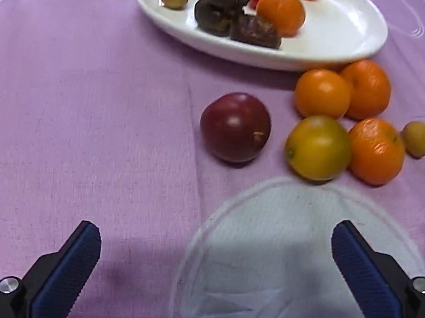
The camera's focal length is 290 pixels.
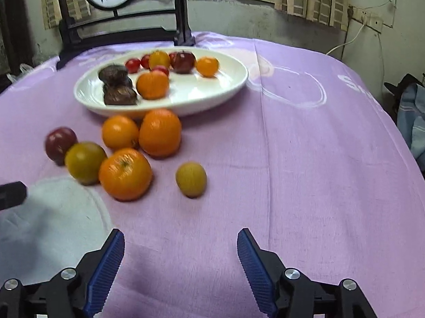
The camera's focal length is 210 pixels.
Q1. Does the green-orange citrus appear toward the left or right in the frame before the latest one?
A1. right

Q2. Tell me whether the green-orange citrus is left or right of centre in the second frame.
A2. left

